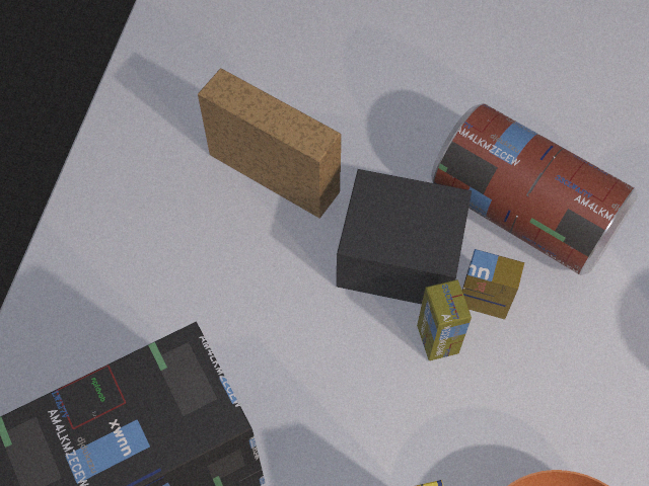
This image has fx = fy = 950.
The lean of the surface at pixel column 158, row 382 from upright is 90 deg.
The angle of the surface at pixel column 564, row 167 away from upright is 81 deg.
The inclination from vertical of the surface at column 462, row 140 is 65 deg.
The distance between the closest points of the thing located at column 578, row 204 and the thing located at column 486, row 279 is 2.6 centimetres.
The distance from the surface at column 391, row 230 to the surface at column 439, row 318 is 7.0 centimetres.
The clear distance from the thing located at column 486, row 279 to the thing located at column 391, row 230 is 0.6 centimetres.
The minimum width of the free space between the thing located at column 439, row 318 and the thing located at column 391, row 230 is 0.6 centimetres.
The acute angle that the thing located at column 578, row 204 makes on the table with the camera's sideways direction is 36 deg.
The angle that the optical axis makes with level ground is 63 deg.
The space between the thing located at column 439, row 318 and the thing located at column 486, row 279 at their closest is 1.2 centimetres.
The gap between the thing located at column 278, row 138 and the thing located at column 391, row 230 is 1.5 centimetres.
